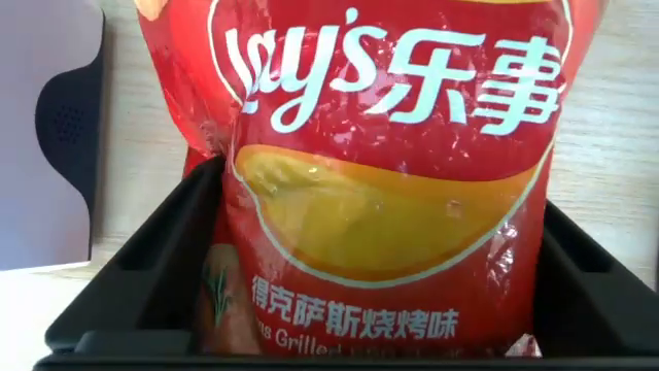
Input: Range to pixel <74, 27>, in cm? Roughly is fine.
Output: Depth: 13cm.
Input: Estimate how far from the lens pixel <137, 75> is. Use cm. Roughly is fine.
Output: About 15cm.
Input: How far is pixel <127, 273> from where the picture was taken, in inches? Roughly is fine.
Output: That's 3in.
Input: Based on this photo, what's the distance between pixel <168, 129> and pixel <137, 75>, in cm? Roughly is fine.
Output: It comes to 3cm.
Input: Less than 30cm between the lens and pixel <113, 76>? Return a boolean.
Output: True
